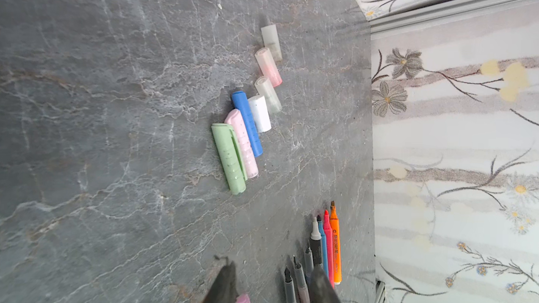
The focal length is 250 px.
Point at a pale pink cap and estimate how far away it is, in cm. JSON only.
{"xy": [243, 142], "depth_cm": 21.6}
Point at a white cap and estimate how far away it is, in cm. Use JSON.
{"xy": [260, 113], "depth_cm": 23.6}
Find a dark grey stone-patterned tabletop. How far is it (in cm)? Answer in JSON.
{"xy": [59, 104], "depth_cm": 11.9}
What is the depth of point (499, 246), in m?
0.626
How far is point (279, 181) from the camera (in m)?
0.284
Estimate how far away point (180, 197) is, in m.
0.174
